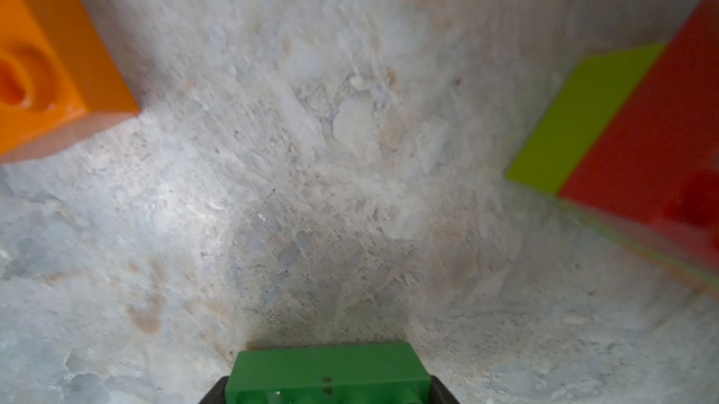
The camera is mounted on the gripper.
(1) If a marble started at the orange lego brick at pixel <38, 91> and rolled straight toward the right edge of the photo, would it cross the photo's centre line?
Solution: Yes.
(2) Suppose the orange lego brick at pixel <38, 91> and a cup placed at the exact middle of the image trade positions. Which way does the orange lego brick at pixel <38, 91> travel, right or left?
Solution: Right.
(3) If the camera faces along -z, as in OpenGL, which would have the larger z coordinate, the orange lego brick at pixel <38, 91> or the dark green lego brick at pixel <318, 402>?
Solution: The orange lego brick.
